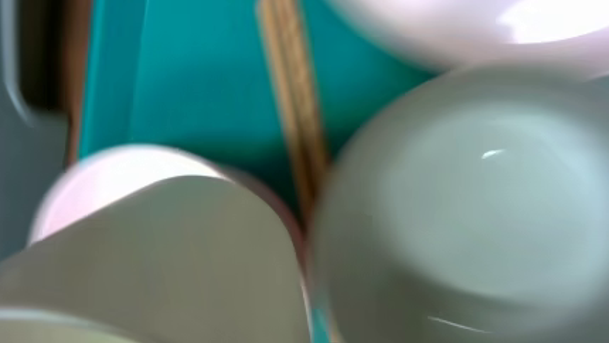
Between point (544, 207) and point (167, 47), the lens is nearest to point (544, 207).
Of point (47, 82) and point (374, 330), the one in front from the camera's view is point (374, 330).
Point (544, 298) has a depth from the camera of 6.5 in.
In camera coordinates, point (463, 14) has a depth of 6.4 in.
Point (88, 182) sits 5.9 in from the camera.
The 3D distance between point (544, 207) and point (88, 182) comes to 6.2 in.
